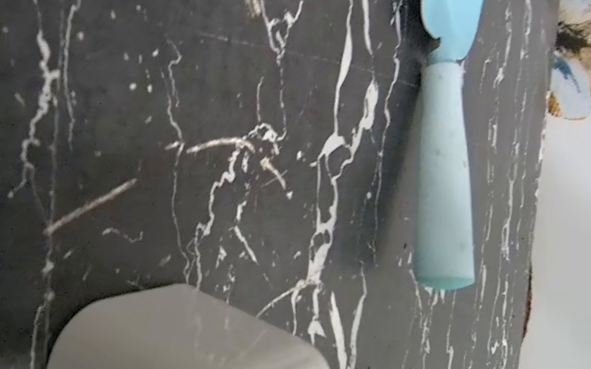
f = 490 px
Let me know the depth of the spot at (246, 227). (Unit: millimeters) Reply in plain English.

The z-distance from the camera to the spot at (246, 227) is 156 mm.

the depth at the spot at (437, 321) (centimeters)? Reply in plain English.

The distance from the camera to the spot at (437, 321) is 30.9 cm.

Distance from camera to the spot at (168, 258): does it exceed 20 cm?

No

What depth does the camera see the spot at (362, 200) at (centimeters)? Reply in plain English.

Relative to the camera, the spot at (362, 200) sits at a depth of 22.0 cm.

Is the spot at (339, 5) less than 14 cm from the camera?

No

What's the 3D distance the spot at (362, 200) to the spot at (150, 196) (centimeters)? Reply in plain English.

The straight-line distance between the spot at (362, 200) and the spot at (150, 196) is 11.7 cm.

